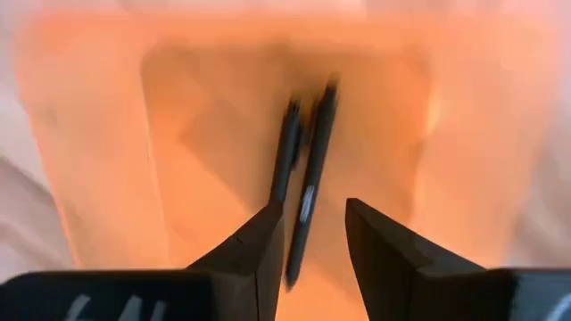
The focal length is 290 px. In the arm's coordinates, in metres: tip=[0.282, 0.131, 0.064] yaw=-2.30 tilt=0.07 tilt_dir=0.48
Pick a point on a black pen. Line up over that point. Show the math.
Black pen: pixel (327, 103)
Where the gripper would land: (314, 153)
Offset right in the picture ≈ 0.007 m
Offset up in the picture ≈ 0.030 m
Picture right, in the arm's axes = (cos(yaw), sin(yaw)) = (cos(-2.30), sin(-2.30)) = (-0.666, -0.746)
Picture up, in the arm's axes = (-sin(yaw), cos(yaw)) = (0.746, -0.666)
Move = offset right × picture right + offset up × picture up = 0.007 × (-0.666, -0.746) + 0.030 × (0.746, -0.666) = (0.018, -0.025) m
Target = tip + move = (0.282, 0.131) + (0.018, -0.025) = (0.300, 0.106) m
Length of the move = √(0.018² + (-0.025)²) = 0.031 m
Lined up before moving (within 0.02 m)? 0.031 ≥ 0.02, so no
